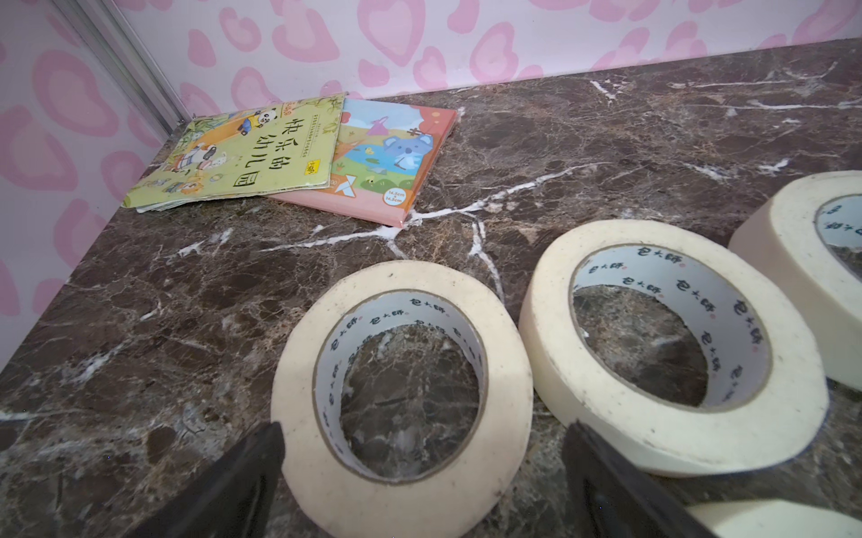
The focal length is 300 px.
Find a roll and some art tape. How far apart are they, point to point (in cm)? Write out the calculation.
Roll: at (357, 503), depth ~ 10.9 cm
Art tape: at (776, 518), depth ~ 10.1 cm
Gap in the image plane ~ 14.2 cm
Depth gap = 10.9 - 10.1 = 0.8 cm
Total distance = sqrt(gap in the image plane**2 + depth gap**2) = sqrt(14.2**2 + 0.8**2) = 14.2 cm
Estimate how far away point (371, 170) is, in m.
0.25
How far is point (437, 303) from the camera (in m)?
0.15
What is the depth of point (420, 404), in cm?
16.0
